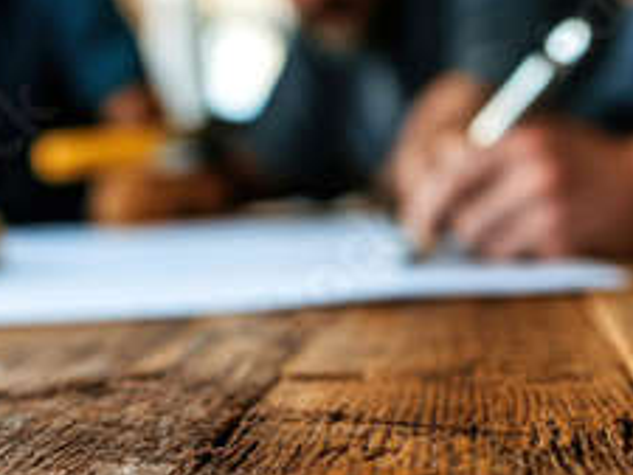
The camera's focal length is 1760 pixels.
Prompt: what depth is the pen at
(in mm)
Response: 816 mm

Prompt: Can you estimate how long the pen is (mm)?
Response: 135 mm

